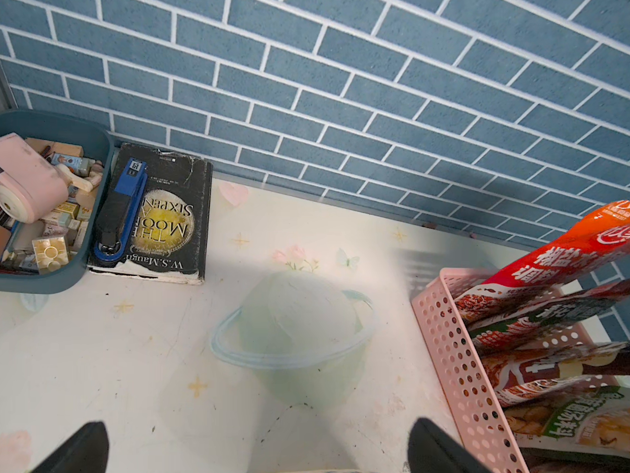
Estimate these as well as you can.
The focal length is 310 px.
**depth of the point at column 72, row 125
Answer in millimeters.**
Its depth is about 407 millimeters.

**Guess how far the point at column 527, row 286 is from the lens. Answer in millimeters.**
It's about 494 millimeters away.

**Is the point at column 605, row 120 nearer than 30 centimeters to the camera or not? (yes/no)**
No

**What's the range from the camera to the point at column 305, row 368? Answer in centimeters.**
The depth is 42.8 centimeters.

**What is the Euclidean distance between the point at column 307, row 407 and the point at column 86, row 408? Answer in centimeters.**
About 26.0 centimeters.

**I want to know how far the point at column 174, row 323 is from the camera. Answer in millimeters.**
It's about 379 millimeters away.

